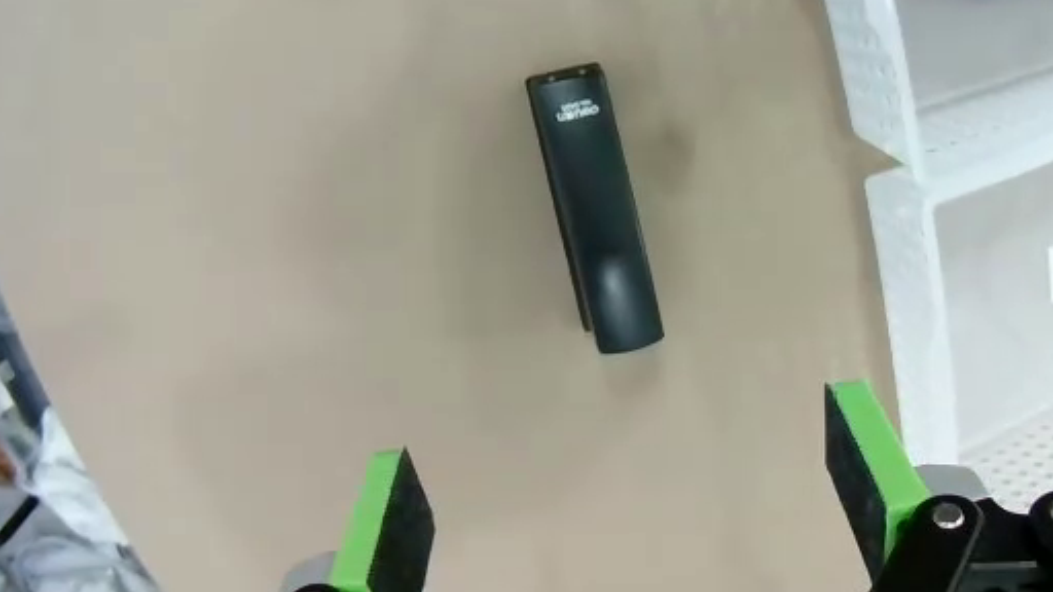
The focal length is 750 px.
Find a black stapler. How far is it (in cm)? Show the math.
Location: (570, 103)
Endpoints: (563, 71), (629, 351)
Span in pixels = √((629 − 563)² + (351 − 71)²) = 288 px
True span ≈ 11.2 cm
Distance from the camera = focal length × true span / span in pixels = 750 × 11.2 / 288 = 29.2 cm
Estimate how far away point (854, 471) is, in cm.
11.8
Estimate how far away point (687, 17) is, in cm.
31.7
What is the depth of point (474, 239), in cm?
32.8
